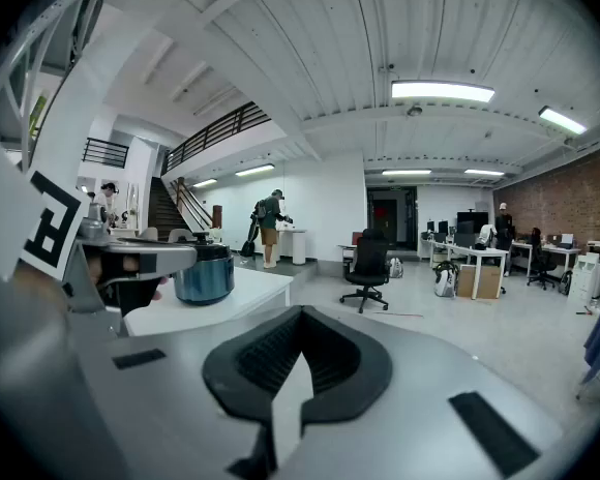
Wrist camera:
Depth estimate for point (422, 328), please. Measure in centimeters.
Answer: 135.9 cm
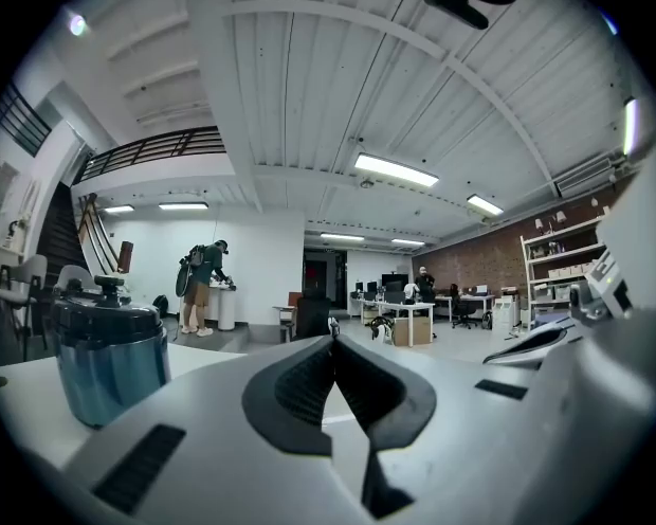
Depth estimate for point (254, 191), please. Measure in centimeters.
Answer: 245.0 cm
